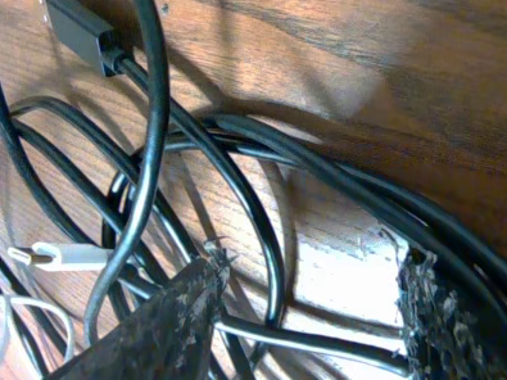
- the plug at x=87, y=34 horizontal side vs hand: left
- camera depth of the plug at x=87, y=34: 11.6 centimetres
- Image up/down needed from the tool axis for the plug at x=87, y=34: up
